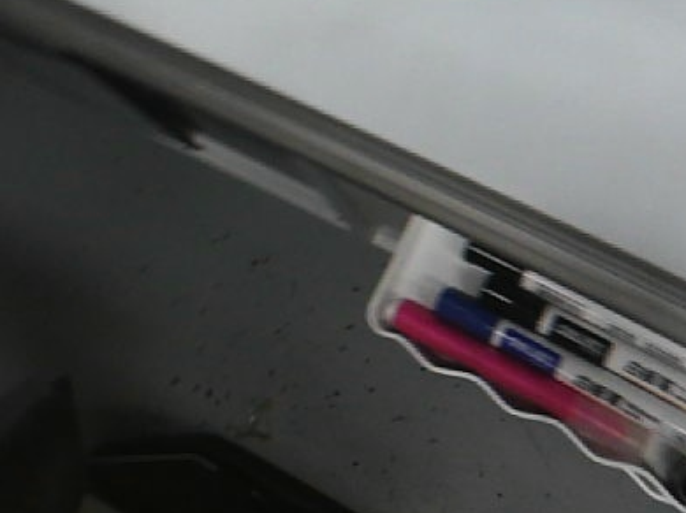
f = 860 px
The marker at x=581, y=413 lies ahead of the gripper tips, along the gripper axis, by 23 cm.
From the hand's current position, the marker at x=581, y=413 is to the right.
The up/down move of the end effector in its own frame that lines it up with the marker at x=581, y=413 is 16 cm down.
